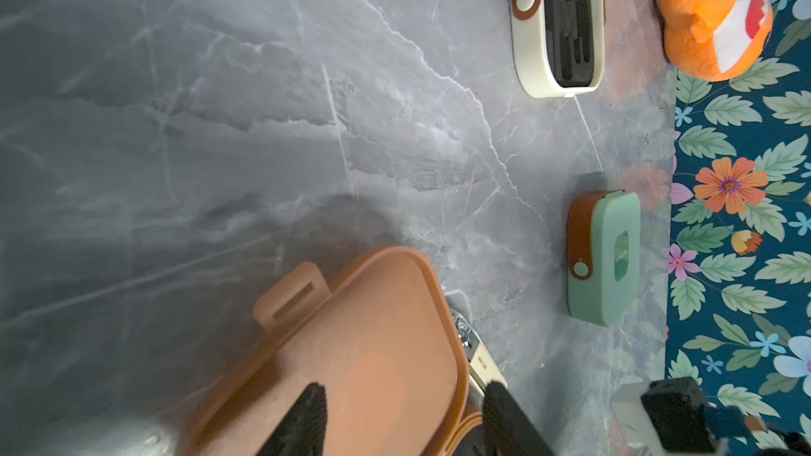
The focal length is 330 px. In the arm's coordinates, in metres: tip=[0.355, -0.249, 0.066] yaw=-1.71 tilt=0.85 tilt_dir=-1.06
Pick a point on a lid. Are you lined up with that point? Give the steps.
Lid: pixel (369, 340)
Spot straight below the gripper: (343, 356)
Error right in the image ≈ 0.012 m
Error up in the image ≈ 0.003 m
Image right, in the arm's axes = (cos(yaw), sin(yaw)) = (cos(-1.71), sin(-1.71)) = (-0.139, -0.990)
Image up, in the arm's axes = (-sin(yaw), cos(yaw)) = (0.990, -0.139)
Move = error right · image right + error up · image up = 0.012 · (-0.139, -0.990) + 0.003 · (0.990, -0.139) = (0.001, -0.012) m
Goal = tip + move = (0.355, -0.249) + (0.001, -0.012) = (0.356, -0.261) m
Length of the move = √(0.001² + (-0.012)²) = 0.012 m
Lined up (within 0.02 m)? 0.012 < 0.02, so yes
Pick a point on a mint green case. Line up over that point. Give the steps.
Mint green case: pixel (602, 295)
Spot straight below the gripper: (343, 356)
Error right in the image ≈ 0.238 m
Error up in the image ≈ -0.014 m, after correcting for the viewing angle (in raw pixels, the point is above the landing spot)
Image right, in the arm's axes = (cos(yaw), sin(yaw)) = (cos(-1.71), sin(-1.71)) = (-0.139, -0.990)
Image up, in the arm's axes = (-sin(yaw), cos(yaw)) = (0.990, -0.139)
Move = error right · image right + error up · image up = 0.238 · (-0.139, -0.990) + (-0.014) · (0.990, -0.139) = (-0.047, -0.234) m
Goal = tip + move = (0.355, -0.249) + (-0.047, -0.234) = (0.308, -0.483) m
Length of the move = √((-0.047)² + (-0.234)²) = 0.239 m
Lined up already (within 0.02 m)? 0.239 ≥ 0.02, so no
